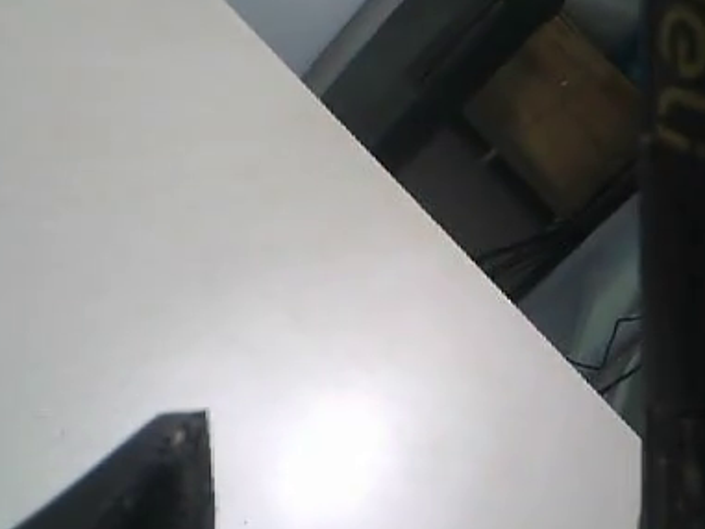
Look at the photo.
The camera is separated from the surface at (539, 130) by 3.28 m.
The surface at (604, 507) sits 0.63 m from the camera.
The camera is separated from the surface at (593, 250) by 2.27 m.
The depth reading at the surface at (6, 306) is 0.39 m.
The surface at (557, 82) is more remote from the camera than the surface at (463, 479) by 2.68 m.
